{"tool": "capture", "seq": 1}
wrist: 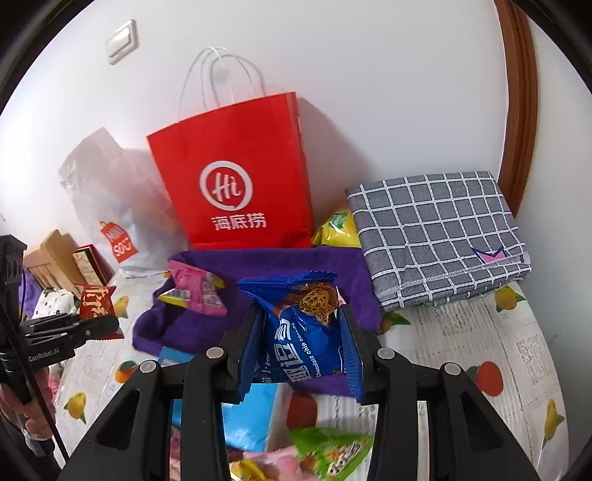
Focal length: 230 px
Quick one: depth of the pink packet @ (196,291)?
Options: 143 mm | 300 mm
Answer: 300 mm
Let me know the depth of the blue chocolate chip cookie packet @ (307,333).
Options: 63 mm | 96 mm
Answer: 96 mm
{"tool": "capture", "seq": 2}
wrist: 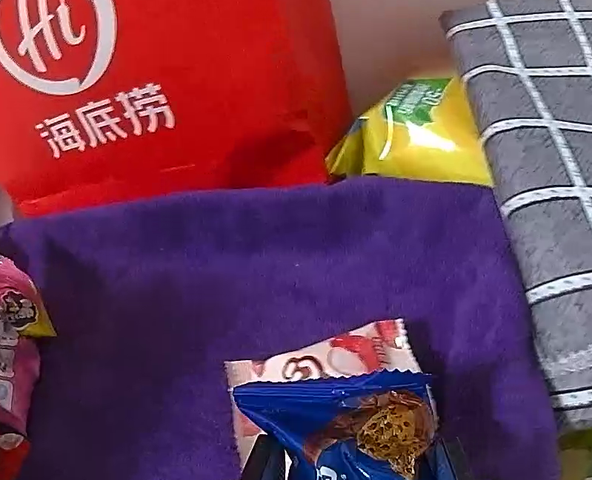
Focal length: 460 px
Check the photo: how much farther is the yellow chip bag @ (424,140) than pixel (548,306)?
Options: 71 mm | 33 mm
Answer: 71 mm
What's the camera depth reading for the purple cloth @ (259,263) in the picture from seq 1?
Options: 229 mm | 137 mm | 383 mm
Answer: 383 mm
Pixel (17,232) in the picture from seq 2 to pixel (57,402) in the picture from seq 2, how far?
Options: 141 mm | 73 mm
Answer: 141 mm
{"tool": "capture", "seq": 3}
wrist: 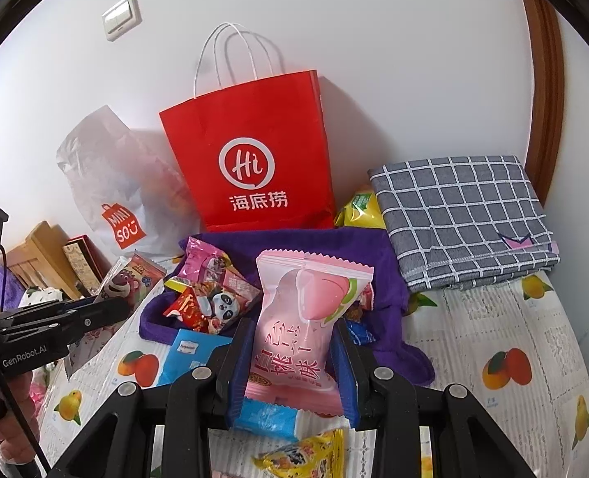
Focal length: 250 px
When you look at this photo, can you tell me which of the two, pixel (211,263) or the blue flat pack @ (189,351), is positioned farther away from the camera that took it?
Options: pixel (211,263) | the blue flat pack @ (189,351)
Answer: pixel (211,263)
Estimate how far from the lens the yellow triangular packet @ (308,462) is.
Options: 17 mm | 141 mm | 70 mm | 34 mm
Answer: 141 mm
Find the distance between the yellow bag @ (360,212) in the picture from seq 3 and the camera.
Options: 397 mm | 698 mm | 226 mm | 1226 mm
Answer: 397 mm
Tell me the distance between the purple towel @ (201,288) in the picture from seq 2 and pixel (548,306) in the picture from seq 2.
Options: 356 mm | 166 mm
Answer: 166 mm
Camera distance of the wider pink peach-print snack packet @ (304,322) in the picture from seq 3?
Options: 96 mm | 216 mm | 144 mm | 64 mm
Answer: 96 mm
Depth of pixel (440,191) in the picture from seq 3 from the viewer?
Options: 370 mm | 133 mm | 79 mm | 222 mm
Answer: 370 mm
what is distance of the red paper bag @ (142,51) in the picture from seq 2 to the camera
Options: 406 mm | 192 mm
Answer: 192 mm
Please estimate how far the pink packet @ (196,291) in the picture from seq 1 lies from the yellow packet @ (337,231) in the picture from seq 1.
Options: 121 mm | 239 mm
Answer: 239 mm
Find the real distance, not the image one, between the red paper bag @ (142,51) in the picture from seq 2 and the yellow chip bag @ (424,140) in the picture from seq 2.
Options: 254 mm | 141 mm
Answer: 141 mm
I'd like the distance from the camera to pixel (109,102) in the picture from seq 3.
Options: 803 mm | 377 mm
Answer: 377 mm
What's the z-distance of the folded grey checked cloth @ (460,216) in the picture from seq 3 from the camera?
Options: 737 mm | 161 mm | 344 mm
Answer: 344 mm
